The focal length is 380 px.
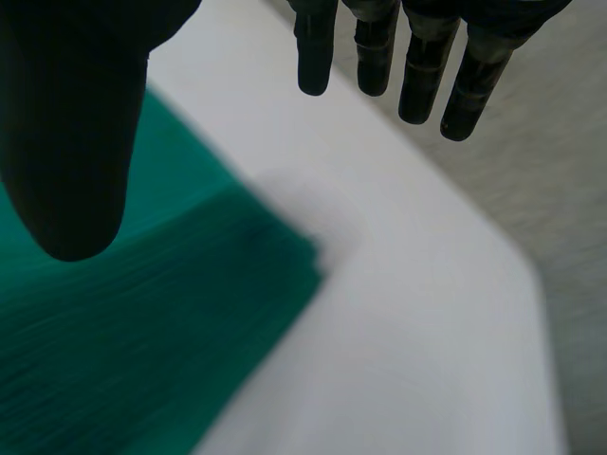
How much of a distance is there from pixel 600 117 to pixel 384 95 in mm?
286

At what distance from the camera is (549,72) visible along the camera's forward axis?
48.6 centimetres

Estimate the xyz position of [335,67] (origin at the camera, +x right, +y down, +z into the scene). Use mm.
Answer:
(56, -251, 596)

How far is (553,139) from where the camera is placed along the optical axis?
515 millimetres

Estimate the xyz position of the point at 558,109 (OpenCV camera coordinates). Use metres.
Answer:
(0.348, -0.155, 0.498)

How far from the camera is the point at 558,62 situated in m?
0.478

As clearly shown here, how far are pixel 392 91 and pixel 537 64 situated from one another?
7.60 inches

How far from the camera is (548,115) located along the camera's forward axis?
506 mm

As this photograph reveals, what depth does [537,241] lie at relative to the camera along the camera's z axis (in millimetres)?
580

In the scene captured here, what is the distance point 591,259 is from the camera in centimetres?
55.6

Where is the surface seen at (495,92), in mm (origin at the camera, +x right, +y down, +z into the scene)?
(275, -186, 521)

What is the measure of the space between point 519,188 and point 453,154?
0.108m

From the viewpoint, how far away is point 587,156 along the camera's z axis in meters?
0.507

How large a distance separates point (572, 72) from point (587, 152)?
10.9 centimetres

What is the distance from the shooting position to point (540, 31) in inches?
18.61

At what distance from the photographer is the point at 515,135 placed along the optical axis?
53.3 cm

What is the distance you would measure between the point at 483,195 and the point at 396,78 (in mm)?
228

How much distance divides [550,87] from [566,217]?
0.191 metres
